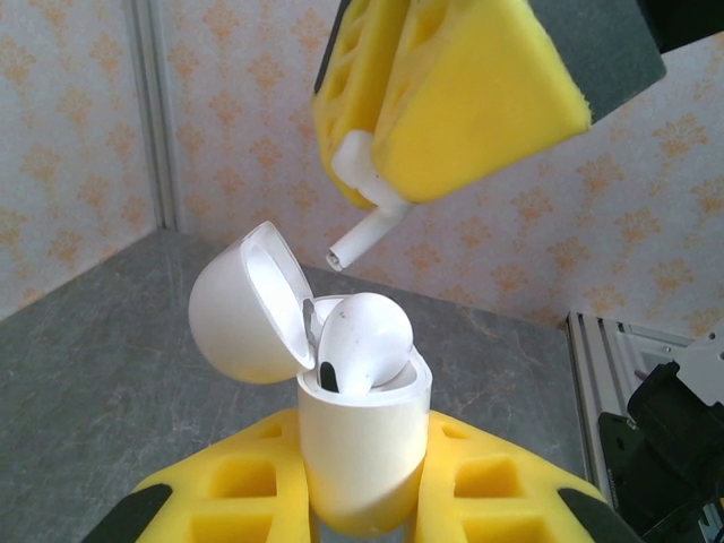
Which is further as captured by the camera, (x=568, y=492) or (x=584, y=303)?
(x=584, y=303)

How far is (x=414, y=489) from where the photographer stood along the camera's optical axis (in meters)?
0.076

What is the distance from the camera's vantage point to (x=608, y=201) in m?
0.606

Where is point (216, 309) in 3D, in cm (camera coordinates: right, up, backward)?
(-2.5, -0.7, -8.0)

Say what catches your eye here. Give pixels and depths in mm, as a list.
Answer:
- case (362, 447): 70 mm
- lid (243, 306): 77 mm
- held bud (364, 232): 91 mm

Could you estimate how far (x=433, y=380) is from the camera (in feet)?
1.776

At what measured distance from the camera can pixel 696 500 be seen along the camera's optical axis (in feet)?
1.216

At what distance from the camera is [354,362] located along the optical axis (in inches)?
2.99

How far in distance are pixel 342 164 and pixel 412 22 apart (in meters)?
0.031

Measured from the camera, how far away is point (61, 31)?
1.869 ft

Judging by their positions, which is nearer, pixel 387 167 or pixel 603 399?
pixel 387 167

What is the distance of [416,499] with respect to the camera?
7.7 centimetres

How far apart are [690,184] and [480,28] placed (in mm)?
646

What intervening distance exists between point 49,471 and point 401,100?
471mm

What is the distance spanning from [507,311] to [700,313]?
26.8cm

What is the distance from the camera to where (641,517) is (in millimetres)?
401

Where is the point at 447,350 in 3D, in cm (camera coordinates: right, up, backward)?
(12.1, -10.3, -59.2)

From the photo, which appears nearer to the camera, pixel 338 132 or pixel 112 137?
pixel 338 132
